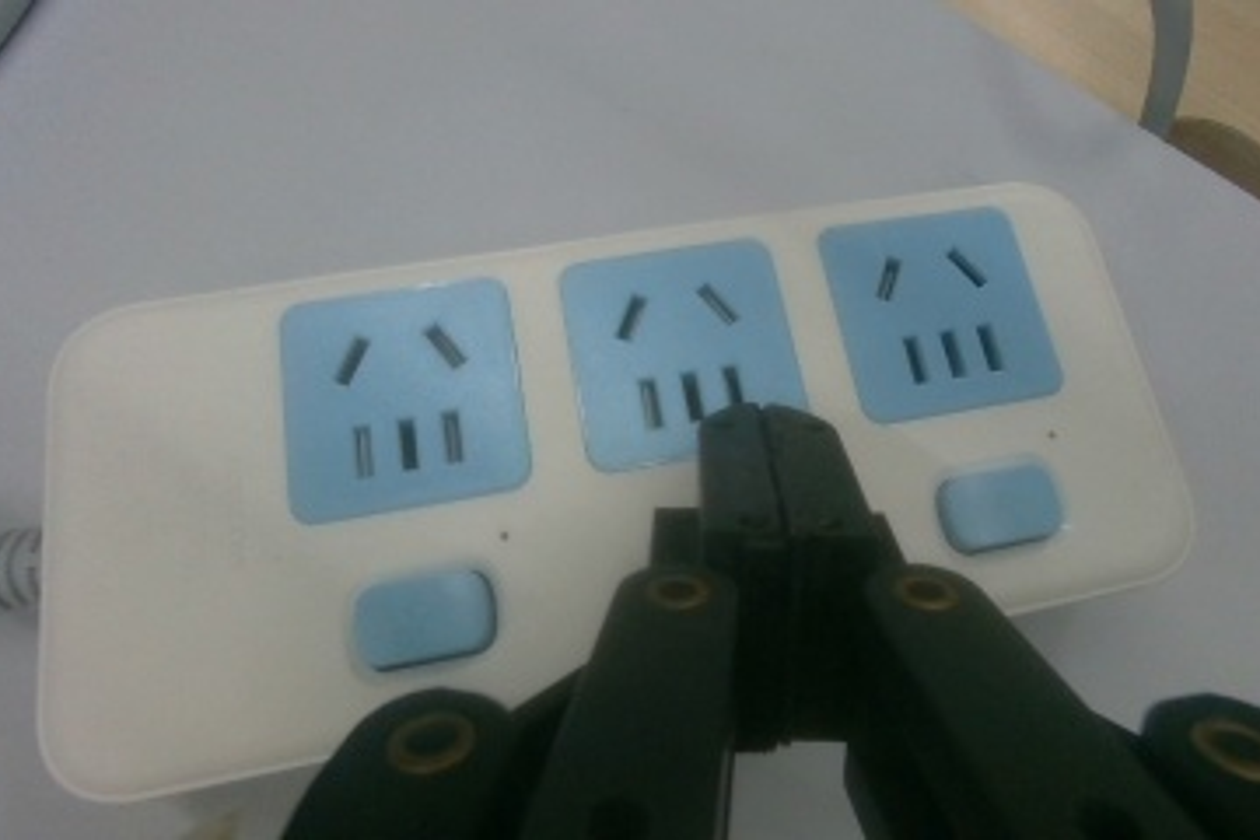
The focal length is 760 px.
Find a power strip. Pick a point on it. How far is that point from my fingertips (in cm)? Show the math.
Where the fingertips would meet: at (752, 464), depth ~ 11.2 cm
Power strip: at (369, 453), depth ~ 10.8 cm
Forward = object depth - fingertip depth = 10.8 - 11.2 = -0.4 cm
Right of the fingertips ~ -5.5 cm
Down from the fingertips ~ -0.2 cm
Total distance = sqrt(forward**2 + right**2 + down**2) = sqrt((-0.4)**2 + (-5.5)**2 + (-0.2)**2) = 5.5 cm
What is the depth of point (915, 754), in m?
0.061
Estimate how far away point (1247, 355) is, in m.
0.158
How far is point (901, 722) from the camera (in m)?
0.064
